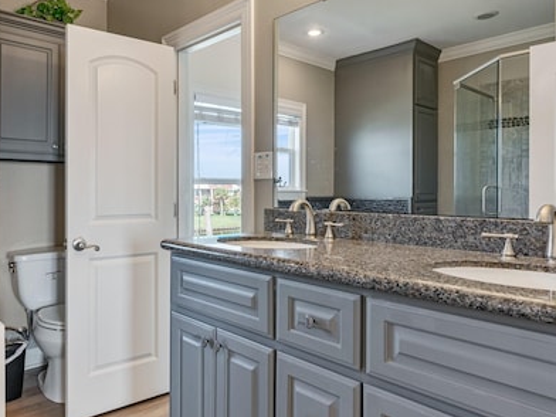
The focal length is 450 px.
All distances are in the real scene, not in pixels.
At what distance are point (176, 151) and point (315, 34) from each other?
1.11m

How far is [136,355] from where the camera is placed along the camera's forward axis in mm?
2441

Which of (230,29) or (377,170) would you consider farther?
(230,29)

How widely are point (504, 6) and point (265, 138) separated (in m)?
1.04

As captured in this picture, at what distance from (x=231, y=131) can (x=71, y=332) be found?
197 cm

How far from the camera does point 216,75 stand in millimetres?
3452

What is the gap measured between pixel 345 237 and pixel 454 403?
95 cm

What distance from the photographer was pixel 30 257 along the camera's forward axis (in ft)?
8.15

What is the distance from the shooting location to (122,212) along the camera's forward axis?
7.77 ft

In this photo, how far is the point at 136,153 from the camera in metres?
2.41

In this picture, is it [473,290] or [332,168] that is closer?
[473,290]

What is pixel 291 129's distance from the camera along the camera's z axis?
2002 millimetres

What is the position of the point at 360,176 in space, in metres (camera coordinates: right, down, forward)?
(0.32, -0.13, 1.81)

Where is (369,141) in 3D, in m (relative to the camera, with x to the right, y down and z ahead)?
(0.35, -0.27, 1.80)

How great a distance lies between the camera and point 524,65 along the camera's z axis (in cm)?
135

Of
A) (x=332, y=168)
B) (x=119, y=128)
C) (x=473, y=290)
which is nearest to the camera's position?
(x=473, y=290)

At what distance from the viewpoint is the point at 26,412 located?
231 centimetres

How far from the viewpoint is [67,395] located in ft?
7.13

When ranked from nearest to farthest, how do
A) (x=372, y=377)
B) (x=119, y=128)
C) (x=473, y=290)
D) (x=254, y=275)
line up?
(x=473, y=290) < (x=372, y=377) < (x=254, y=275) < (x=119, y=128)

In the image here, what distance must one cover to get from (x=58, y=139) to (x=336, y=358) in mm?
2148

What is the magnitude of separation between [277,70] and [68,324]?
5.21ft

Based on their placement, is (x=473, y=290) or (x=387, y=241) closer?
(x=473, y=290)

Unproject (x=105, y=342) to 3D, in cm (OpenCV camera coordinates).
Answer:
(-90, 69, 231)
